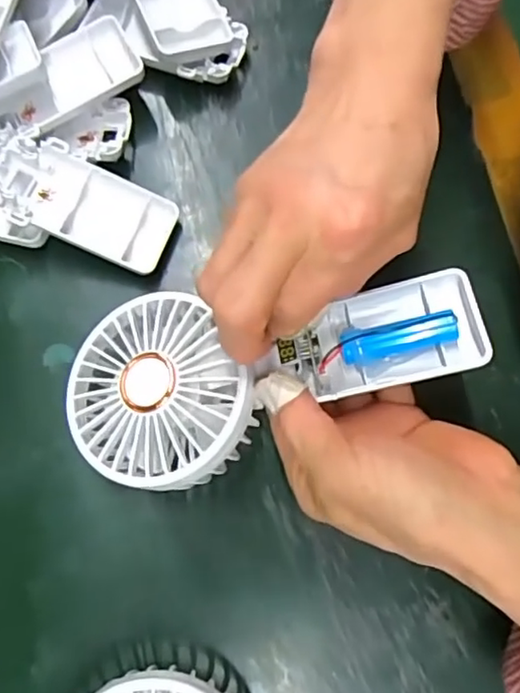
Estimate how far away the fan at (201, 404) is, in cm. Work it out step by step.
Edges: (69, 434), (463, 271)
Actual size: about 18.7 cm
Apparent size = sqrt((463 - 69)^2 + (434 - 271)^2) = 426 px
Focal length: about 610 px
Depth = focal length * actual size / apparent size = 610 * 18.7 / 426 = 26.8 cm
